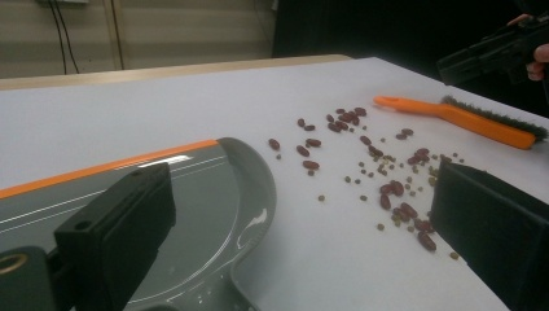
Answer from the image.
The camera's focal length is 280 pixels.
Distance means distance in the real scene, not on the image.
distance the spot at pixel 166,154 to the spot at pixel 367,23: 47 inches
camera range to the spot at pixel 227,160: 10 inches
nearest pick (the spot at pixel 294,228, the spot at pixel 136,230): the spot at pixel 136,230
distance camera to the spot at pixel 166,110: 12 inches
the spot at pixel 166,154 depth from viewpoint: 9 inches
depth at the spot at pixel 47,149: 9 inches
